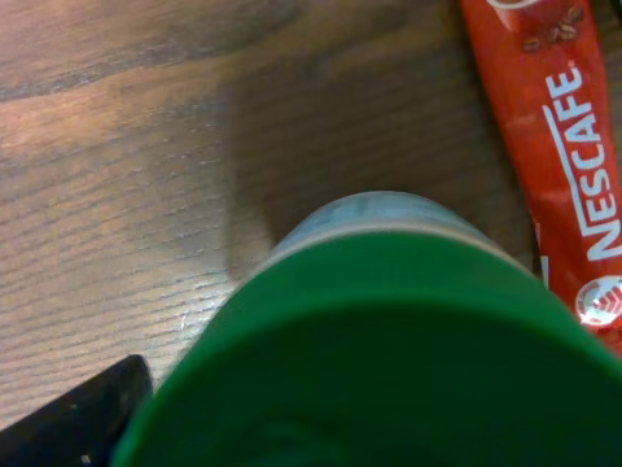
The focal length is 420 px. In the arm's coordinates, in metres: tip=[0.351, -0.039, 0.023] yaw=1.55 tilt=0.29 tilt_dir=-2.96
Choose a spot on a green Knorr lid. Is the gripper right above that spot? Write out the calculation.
Green Knorr lid: pixel (391, 354)
Where the gripper would land: (345, 386)
Offset right in the picture ≈ 0.009 m
Offset up in the picture ≈ 0.020 m
Picture right, in the arm's axes = (cos(yaw), sin(yaw)) = (cos(1.55), sin(1.55)) = (0.021, 1.000)
Picture up, in the arm's axes = (-sin(yaw), cos(yaw)) = (-1.000, 0.021)
Move = offset right × picture right + offset up × picture up = 0.009 × (0.021, 1.000) + 0.020 × (-1.000, 0.021) = (-0.020, 0.009) m
New position = tip + move = (0.351, -0.039) + (-0.020, 0.009) = (0.331, -0.030) m
Distance to move = √((-0.020)² + 0.009²) = 0.022 m
Lined up (within 0.02 m)? 0.022 ≥ 0.02, so no
